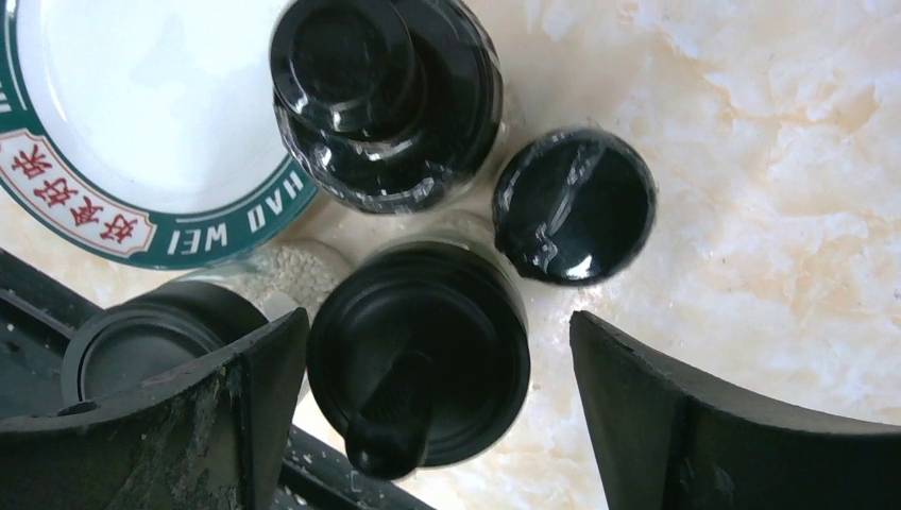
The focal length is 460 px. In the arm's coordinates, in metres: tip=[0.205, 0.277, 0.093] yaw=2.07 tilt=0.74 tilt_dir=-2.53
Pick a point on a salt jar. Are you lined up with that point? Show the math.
Salt jar: pixel (418, 342)
Going straight down, the gripper lands at: (438, 321)
Offset right in the picture ≈ -0.003 m
Offset up in the picture ≈ 0.001 m
Picture right, in the arm's axes = (cos(yaw), sin(yaw)) = (cos(2.07), sin(2.07)) = (-0.479, 0.878)
Picture up, in the arm's axes = (-sin(yaw), cos(yaw)) = (-0.878, -0.479)
Move = offset right × picture right + offset up × picture up = -0.003 × (-0.479, 0.878) + 0.001 × (-0.878, -0.479) = (0.001, -0.003) m
Goal = tip + move = (0.205, 0.277) + (0.001, -0.003) = (0.206, 0.274) m
Length of the move = √(0.001² + (-0.003)²) = 0.003 m
Lined up (within 0.02 m)? 0.003 < 0.02, so yes
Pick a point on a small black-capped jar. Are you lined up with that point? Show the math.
Small black-capped jar: pixel (389, 84)
Going straight down, the gripper lands at: (438, 321)
Offset right in the picture ≈ -0.001 m
Offset up in the picture ≈ 0.060 m
Picture right, in the arm's axes = (cos(yaw), sin(yaw)) = (cos(2.07), sin(2.07)) = (-0.479, 0.878)
Picture up, in the arm's axes = (-sin(yaw), cos(yaw)) = (-0.878, -0.479)
Move = offset right × picture right + offset up × picture up = -0.001 × (-0.479, 0.878) + 0.060 × (-0.878, -0.479) = (-0.052, -0.030) m
Goal = tip + move = (0.205, 0.277) + (-0.052, -0.030) = (0.153, 0.247) m
Length of the move = √((-0.052)² + (-0.030)²) = 0.060 m
Lined up (within 0.02 m)? 0.060 ≥ 0.02, so no
